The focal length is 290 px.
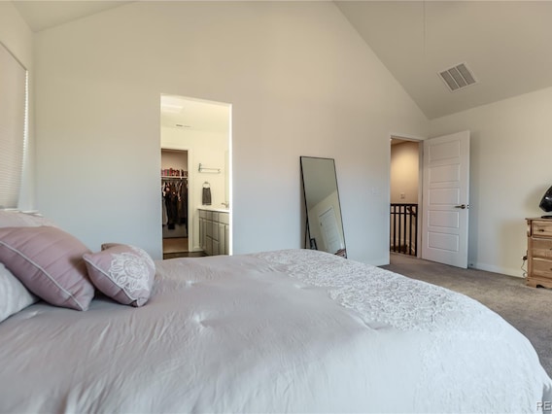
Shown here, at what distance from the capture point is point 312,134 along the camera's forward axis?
3.90 metres

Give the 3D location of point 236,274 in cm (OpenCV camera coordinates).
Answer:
(-19, 33, 144)

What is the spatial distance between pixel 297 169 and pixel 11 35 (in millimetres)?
2801

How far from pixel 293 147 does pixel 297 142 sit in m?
0.09

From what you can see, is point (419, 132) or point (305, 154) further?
point (419, 132)

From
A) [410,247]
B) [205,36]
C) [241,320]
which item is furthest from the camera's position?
[410,247]

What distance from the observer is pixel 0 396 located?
602 millimetres

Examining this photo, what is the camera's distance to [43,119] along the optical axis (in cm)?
265

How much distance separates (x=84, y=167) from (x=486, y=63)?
4699 millimetres

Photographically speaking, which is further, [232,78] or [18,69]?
[232,78]

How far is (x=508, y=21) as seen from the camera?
3047 millimetres

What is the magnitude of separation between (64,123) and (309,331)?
2962mm

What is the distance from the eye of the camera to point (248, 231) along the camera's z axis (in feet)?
11.4

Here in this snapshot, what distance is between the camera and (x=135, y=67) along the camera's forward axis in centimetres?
294

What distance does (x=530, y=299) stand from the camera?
9.37 feet

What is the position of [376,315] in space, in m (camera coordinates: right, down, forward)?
(0.32, 0.34, 0.92)

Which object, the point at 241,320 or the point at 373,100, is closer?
the point at 241,320

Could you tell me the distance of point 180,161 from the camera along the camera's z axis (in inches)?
307

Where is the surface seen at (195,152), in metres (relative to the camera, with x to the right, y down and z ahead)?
(-1.58, -1.09, 5.86)

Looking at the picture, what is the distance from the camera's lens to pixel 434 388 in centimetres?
76

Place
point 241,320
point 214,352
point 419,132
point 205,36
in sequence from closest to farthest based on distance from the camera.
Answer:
point 214,352 → point 241,320 → point 205,36 → point 419,132

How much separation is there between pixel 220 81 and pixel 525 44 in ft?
11.3

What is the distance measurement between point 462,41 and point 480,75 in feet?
1.81
